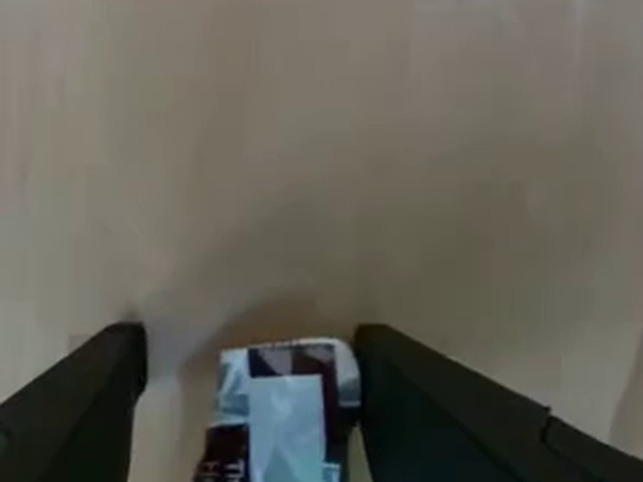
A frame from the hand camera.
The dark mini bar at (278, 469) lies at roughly 0.093 metres from the camera.
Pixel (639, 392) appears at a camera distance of 0.120 metres.
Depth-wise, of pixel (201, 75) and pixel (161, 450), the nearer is pixel (201, 75).
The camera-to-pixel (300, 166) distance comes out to 0.093 metres.
